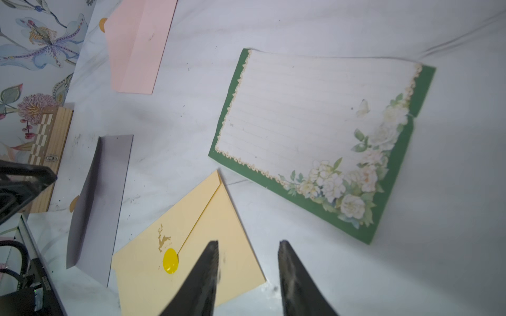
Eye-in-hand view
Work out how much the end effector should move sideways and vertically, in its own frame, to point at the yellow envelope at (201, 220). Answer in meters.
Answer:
Left by 0.053 m, down by 0.066 m
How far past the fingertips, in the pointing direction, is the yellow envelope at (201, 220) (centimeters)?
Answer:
8.4 cm
